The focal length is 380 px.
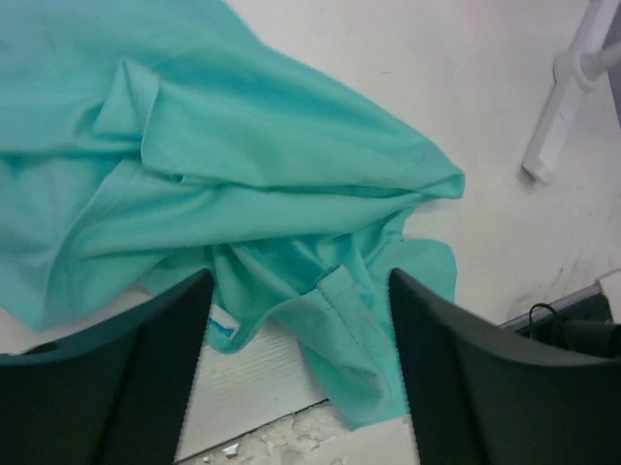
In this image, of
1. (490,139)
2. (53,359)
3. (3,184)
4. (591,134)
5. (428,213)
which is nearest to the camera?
(53,359)

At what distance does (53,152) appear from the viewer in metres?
0.22

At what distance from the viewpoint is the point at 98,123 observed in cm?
22.1

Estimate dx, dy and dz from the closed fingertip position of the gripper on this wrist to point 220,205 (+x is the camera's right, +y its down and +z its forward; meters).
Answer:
(-0.055, -0.044, 0.101)

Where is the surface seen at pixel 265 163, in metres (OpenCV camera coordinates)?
(-0.035, -0.049, 0.258)

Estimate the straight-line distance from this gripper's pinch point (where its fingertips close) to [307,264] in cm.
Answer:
13.2

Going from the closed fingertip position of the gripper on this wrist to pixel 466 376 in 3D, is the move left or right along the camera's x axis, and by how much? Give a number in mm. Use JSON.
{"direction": "right", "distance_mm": 40}

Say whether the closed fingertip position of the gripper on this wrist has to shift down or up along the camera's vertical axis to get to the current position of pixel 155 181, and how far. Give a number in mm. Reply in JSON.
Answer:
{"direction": "up", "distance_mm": 57}

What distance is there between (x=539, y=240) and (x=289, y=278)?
1.071 feet

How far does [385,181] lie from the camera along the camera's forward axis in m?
0.30

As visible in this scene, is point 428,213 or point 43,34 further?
point 428,213

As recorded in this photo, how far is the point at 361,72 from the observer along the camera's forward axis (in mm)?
370

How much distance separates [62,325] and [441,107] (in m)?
0.40

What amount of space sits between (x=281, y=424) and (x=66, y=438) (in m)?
0.25

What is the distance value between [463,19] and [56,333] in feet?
1.67

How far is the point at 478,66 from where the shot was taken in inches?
17.45

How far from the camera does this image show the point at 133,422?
85 mm

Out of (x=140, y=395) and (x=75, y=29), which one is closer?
(x=140, y=395)

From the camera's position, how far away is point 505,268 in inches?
16.26

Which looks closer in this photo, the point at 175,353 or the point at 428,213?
the point at 175,353

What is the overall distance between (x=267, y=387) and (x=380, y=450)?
116 mm

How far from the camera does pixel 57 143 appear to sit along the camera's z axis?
215mm

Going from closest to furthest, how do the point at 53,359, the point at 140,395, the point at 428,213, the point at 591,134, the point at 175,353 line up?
the point at 53,359, the point at 140,395, the point at 175,353, the point at 428,213, the point at 591,134

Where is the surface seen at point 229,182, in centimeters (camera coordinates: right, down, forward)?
(-5.8, -3.5, 25.1)

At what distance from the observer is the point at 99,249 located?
0.708 ft

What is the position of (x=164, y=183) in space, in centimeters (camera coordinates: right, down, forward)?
(-9.3, -3.2, 23.0)

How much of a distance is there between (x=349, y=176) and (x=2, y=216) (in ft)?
0.71
